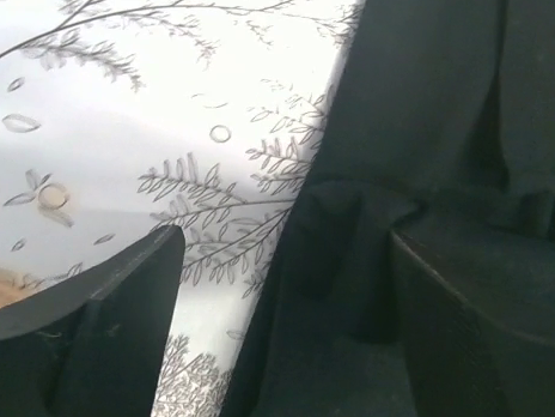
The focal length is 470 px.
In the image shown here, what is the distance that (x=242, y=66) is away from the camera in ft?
0.482

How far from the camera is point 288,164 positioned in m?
0.161

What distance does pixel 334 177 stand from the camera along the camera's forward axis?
0.163 meters

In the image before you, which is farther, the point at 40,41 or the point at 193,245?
the point at 193,245

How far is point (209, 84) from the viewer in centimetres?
14.6

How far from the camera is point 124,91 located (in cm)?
13.9

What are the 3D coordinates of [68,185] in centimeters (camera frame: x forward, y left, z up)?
(14.3, 6.3, 0.7)

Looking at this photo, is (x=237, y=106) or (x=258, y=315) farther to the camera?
(x=258, y=315)

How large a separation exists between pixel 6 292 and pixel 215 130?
3.24 inches

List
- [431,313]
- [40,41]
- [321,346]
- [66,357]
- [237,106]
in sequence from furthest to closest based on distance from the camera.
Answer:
[321,346]
[237,106]
[40,41]
[431,313]
[66,357]

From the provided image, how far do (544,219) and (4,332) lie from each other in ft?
0.592

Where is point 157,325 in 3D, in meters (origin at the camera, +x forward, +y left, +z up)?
(0.129, 0.032, -0.031)

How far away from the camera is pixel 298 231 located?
0.162 meters

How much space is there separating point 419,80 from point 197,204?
8.8cm

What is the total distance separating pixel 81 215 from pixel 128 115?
34 millimetres

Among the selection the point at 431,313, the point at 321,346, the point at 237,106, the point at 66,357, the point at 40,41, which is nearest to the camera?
the point at 66,357

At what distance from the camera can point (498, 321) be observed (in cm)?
7.8

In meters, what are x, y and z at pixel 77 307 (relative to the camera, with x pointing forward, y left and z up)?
(0.086, 0.036, -0.018)

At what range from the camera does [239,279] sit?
6.63 inches

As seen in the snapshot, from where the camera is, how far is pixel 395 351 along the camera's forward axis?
17.4cm

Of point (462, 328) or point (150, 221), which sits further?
point (150, 221)

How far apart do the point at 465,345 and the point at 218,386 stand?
0.117 meters
